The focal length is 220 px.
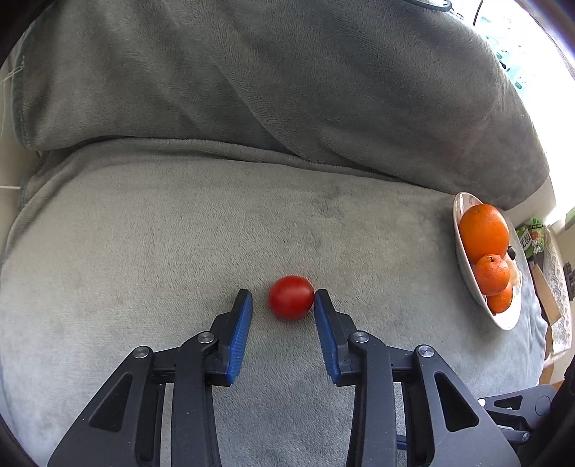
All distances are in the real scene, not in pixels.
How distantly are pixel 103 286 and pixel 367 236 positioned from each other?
0.631ft

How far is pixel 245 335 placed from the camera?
99mm

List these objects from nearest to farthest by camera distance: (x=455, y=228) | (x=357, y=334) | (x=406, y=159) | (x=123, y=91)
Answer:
(x=357, y=334) < (x=123, y=91) < (x=455, y=228) < (x=406, y=159)

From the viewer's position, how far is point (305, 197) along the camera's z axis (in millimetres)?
170

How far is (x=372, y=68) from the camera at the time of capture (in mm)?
102

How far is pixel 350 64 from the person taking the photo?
10.3cm

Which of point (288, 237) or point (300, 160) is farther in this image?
point (300, 160)

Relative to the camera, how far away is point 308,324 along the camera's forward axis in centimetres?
12.4

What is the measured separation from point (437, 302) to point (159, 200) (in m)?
0.238

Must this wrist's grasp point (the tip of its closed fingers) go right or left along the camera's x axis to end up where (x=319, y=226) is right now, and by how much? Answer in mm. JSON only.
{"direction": "right", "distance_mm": 27}

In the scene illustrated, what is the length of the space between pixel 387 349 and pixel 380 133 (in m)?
0.171

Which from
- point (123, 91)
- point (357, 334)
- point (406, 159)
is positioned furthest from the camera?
point (406, 159)

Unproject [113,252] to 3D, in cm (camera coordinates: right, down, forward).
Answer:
(-10.9, 0.8, 11.2)

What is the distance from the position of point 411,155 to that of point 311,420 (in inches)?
9.39

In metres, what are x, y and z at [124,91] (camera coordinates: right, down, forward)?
(-0.112, -0.104, 0.099)

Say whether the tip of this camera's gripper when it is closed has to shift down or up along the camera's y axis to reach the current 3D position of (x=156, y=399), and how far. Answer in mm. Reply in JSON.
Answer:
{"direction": "down", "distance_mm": 24}

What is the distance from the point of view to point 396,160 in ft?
0.633

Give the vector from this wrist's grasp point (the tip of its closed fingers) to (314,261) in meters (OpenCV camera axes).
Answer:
(0.022, -0.020, 0.015)

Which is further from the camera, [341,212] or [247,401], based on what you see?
[341,212]

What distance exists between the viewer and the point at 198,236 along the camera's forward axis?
0.436 ft

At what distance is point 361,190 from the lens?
0.192 metres

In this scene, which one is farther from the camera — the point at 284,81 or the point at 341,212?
the point at 341,212

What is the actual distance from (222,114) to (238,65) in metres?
0.045

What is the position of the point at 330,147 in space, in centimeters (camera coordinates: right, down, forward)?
(4.3, -8.3, 18.3)

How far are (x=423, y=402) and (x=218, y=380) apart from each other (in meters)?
0.070

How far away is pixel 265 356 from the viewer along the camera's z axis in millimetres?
110

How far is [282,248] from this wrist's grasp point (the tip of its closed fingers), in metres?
0.032
